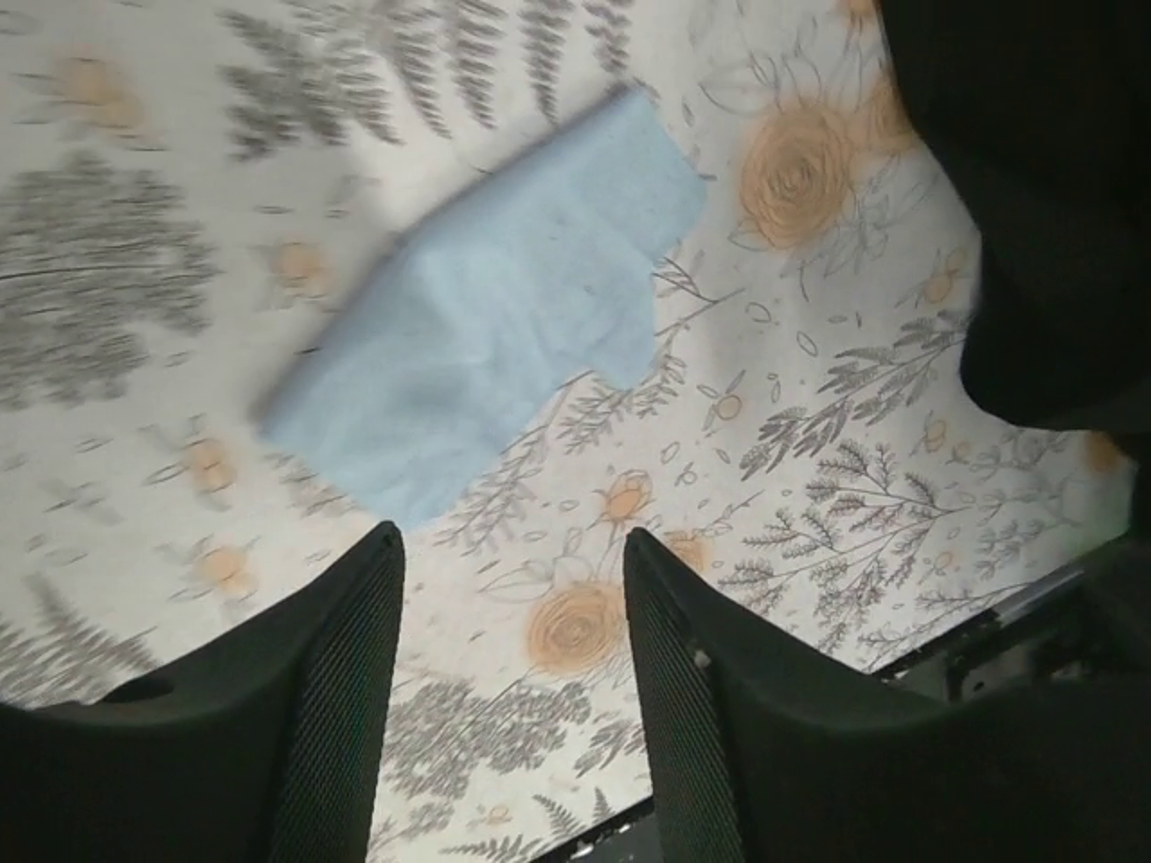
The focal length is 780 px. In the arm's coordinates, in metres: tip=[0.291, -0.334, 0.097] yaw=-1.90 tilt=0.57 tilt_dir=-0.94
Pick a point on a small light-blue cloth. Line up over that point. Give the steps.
Small light-blue cloth: pixel (491, 333)
Spot straight below the gripper: (413, 384)
Offset right in the picture ~ 0.024 m
Offset up in the picture ~ 0.013 m
Picture right, in the arm's axes = (cos(yaw), sin(yaw)) = (cos(-1.90), sin(-1.90)) = (-0.323, -0.946)
Picture up, in the arm's axes = (-sin(yaw), cos(yaw)) = (0.946, -0.323)
Move = offset right * picture right + offset up * picture up = 0.024 * (-0.323, -0.946) + 0.013 * (0.946, -0.323) = (0.005, -0.027) m
Goal = tip + move = (0.291, -0.334) + (0.005, -0.027) = (0.296, -0.361) m
Distance to move = sqrt(0.005**2 + (-0.027)**2) = 0.027 m
Lined up before moving (within 0.02 m)? 0.027 >= 0.02, so no
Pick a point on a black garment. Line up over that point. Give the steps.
Black garment: pixel (1128, 218)
Spot straight below the gripper: (413, 384)
Offset right in the picture ~ 0.239 m
Offset up in the picture ~ 0.042 m
Picture right, in the arm's axes = (cos(yaw), sin(yaw)) = (cos(-1.90), sin(-1.90)) = (-0.323, -0.946)
Picture up, in the arm's axes = (-sin(yaw), cos(yaw)) = (0.946, -0.323)
Move = offset right * picture right + offset up * picture up = 0.239 * (-0.323, -0.946) + 0.042 * (0.946, -0.323) = (-0.037, -0.240) m
Goal = tip + move = (0.291, -0.334) + (-0.037, -0.240) = (0.254, -0.574) m
Distance to move = sqrt((-0.037)**2 + (-0.240)**2) = 0.243 m
Lined up before moving (within 0.02 m)? 0.243 >= 0.02, so no
